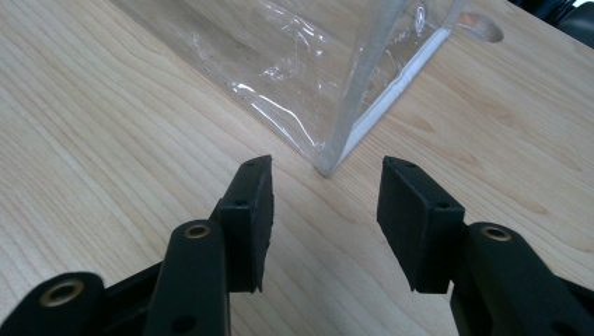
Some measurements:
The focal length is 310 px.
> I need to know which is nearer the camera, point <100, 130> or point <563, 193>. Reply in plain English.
Point <100, 130> sits closer.
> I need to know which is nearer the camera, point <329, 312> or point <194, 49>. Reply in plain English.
Point <329, 312> sits closer.
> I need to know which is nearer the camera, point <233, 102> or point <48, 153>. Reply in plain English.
Point <48, 153> sits closer.
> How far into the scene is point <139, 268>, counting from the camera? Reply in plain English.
Approximately 12.7cm.
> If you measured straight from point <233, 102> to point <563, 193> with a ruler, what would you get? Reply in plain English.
About 22.0cm apart.
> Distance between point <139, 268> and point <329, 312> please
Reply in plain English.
About 8.3cm apart.
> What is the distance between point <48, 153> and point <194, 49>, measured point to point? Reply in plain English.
Around 10.3cm.
